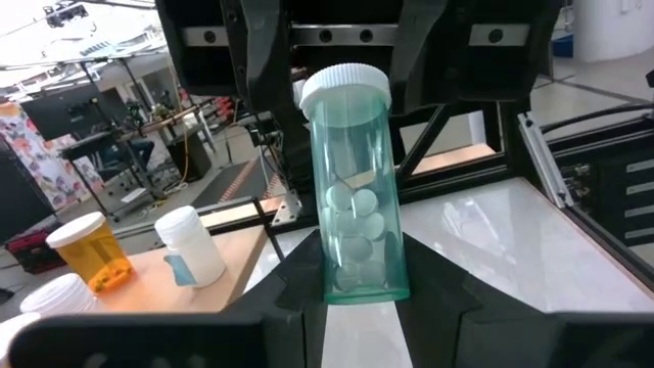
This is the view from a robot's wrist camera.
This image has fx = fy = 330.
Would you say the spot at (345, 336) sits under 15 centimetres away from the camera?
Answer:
No
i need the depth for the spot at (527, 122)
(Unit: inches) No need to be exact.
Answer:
Depth: 19 inches.
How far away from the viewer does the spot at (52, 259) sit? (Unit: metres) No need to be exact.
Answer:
Estimated at 2.98 metres.
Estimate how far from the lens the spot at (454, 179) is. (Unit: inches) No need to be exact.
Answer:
I'd estimate 22 inches.
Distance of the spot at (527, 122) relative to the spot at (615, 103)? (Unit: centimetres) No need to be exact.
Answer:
Roughly 268 centimetres in a straight line.
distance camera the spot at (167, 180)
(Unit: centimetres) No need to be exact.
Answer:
Looks like 395 centimetres.
